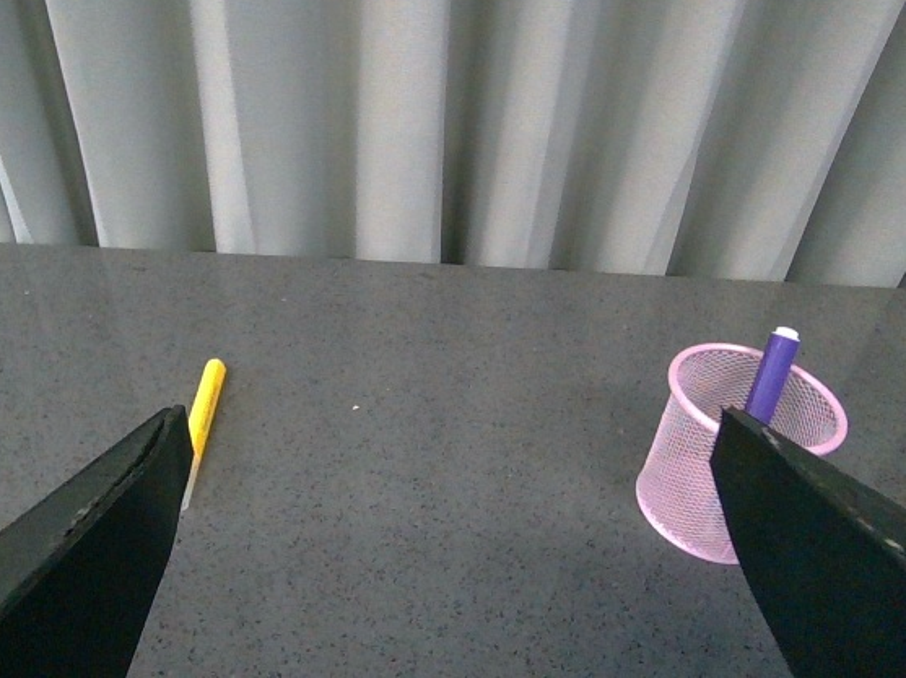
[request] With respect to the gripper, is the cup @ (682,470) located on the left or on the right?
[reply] Right
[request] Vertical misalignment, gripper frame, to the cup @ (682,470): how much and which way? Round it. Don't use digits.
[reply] Twenty centimetres down
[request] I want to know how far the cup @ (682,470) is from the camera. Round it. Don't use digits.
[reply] Thirty-six centimetres
